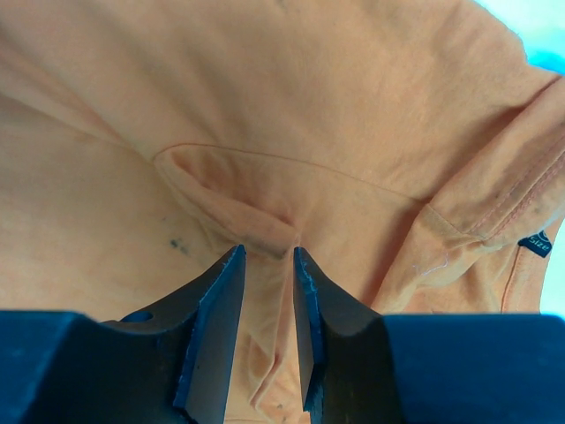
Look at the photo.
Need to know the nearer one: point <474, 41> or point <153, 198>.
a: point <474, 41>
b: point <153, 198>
a

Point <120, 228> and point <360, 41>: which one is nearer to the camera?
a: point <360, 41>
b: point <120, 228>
a

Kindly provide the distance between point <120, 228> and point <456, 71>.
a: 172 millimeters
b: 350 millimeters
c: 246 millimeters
a

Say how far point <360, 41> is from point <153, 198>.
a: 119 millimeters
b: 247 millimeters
a

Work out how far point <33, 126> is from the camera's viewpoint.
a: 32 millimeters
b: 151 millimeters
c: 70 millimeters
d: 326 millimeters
b

